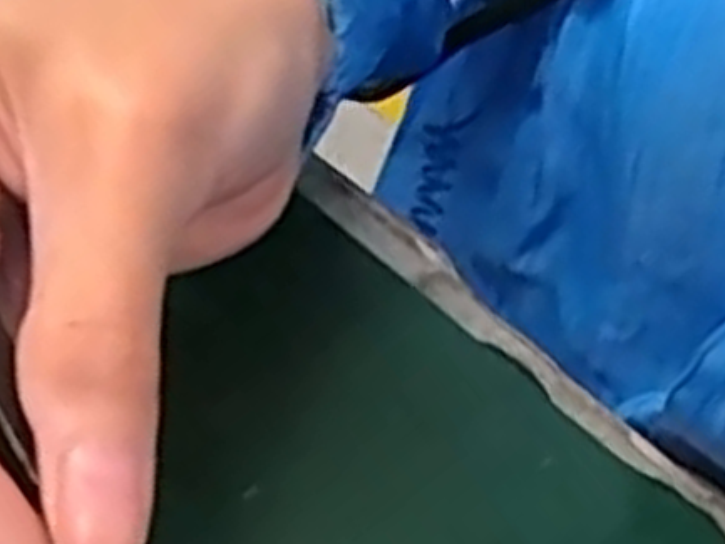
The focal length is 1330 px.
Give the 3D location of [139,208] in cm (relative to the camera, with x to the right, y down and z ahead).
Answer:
(-2.8, -0.8, 16.6)

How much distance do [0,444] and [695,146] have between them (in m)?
0.119

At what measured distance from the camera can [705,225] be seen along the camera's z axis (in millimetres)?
218

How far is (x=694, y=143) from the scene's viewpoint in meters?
0.215

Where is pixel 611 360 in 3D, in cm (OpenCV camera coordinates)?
(4.9, 1.7, 25.9)

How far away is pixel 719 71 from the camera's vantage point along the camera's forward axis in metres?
0.205

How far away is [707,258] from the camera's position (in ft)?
0.728

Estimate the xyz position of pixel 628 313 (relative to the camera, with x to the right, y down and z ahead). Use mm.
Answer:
(50, 8, 250)

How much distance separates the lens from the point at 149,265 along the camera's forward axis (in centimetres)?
16.6

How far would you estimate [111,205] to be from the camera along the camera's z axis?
0.542ft

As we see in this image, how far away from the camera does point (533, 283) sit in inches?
11.08

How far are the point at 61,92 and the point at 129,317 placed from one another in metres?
0.031

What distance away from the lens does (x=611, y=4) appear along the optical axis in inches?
9.40

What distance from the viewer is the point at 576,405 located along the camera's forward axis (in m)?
0.228
